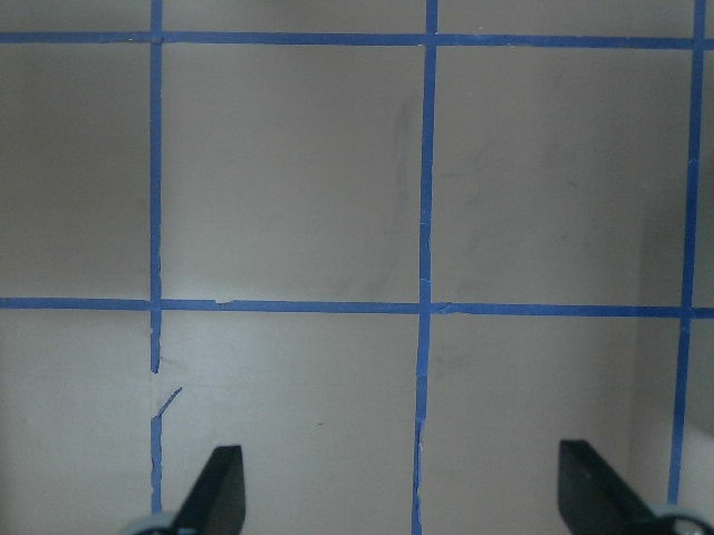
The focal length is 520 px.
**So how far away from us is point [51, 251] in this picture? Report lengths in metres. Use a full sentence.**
The depth of point [51, 251] is 0.474m.

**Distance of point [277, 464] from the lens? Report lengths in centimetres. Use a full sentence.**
Relative to the camera, point [277, 464] sits at a depth of 48.7cm.

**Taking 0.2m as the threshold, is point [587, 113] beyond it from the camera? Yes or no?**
Yes

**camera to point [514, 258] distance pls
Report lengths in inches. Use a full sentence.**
The estimated depth of point [514, 258] from the camera is 18.6in.

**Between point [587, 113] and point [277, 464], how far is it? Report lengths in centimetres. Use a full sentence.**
The vector from point [277, 464] to point [587, 113] has a length of 42.8cm.

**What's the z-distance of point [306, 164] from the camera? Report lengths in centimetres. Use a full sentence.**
The distance between the lens and point [306, 164] is 46.7cm.

